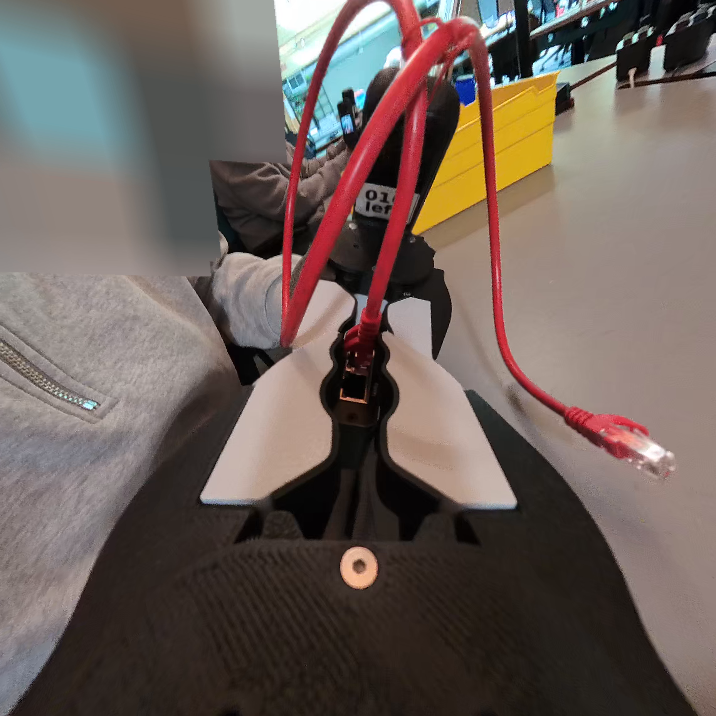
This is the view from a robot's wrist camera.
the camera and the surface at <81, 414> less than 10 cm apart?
no
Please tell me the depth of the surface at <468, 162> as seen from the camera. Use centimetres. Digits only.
41.7
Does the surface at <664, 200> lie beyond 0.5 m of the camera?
no
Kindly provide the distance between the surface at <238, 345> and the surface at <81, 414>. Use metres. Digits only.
0.231
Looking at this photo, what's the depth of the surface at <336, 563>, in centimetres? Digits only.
5.1
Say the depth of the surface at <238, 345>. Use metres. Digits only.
0.413
